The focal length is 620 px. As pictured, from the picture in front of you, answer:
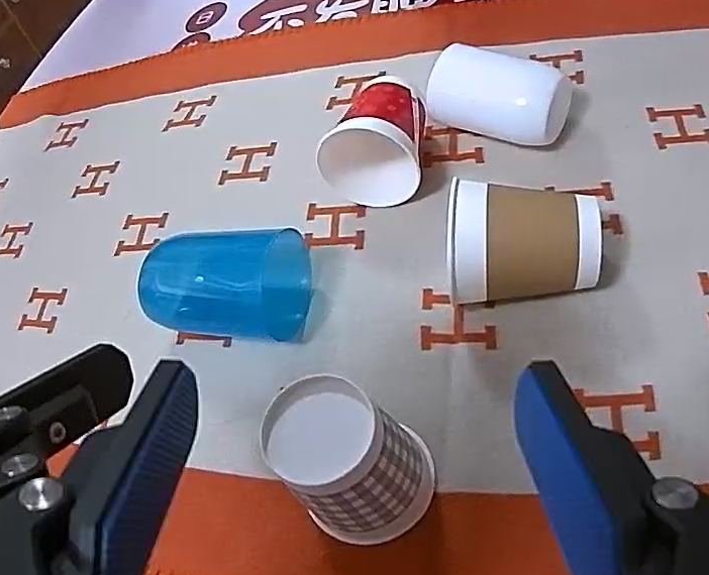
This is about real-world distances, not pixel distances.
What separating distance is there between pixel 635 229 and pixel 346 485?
0.24 metres

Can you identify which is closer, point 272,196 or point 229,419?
point 229,419

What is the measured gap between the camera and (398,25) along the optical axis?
56.3cm

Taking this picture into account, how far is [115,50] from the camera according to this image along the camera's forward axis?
71.9cm

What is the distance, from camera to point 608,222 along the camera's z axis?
37.6 centimetres

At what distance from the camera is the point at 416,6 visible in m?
0.58

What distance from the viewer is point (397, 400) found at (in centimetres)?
35.6

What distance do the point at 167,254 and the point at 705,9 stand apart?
50.3 cm

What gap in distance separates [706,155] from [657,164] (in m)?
0.04

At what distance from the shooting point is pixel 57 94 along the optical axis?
70.5cm

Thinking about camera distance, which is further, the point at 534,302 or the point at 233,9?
the point at 233,9

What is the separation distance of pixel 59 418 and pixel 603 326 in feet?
0.98

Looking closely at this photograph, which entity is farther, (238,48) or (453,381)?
(238,48)

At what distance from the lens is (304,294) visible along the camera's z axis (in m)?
0.40

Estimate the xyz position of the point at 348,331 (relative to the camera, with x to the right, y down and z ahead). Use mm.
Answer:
(-3, 28, 391)

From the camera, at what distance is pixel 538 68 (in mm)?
397

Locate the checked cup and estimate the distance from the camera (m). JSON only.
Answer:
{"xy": [353, 469], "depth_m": 0.253}

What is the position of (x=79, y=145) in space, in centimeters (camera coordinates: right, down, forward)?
(-30.0, -14.7, 61.1)
